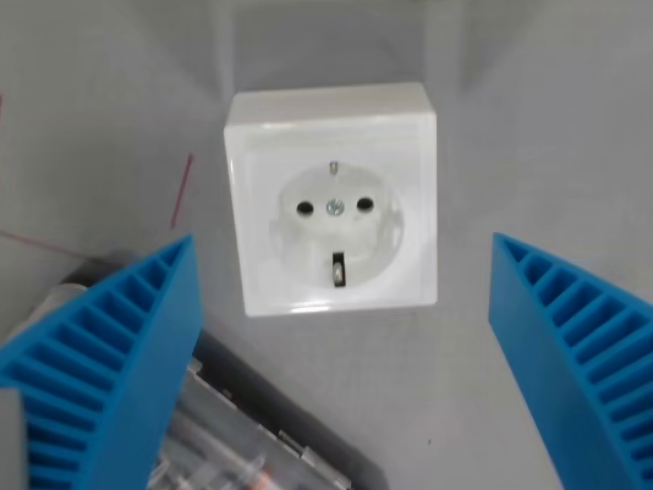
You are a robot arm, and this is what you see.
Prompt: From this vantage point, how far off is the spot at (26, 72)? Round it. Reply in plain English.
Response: The z-distance from the camera to the spot at (26, 72) is 25 centimeters.

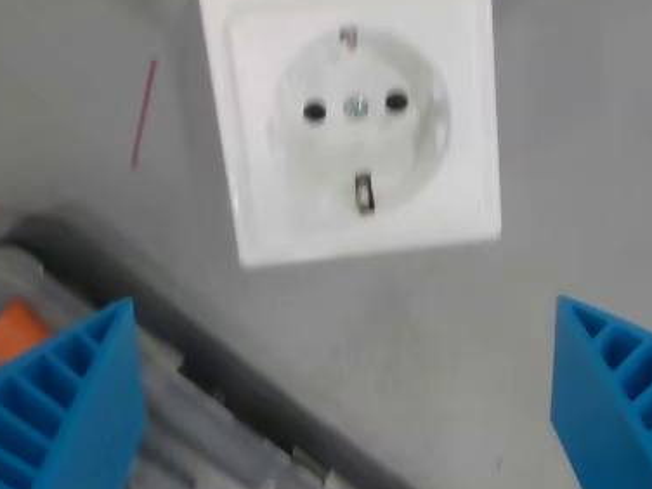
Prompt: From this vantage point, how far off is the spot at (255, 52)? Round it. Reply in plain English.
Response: The z-distance from the camera to the spot at (255, 52) is 23 centimeters.

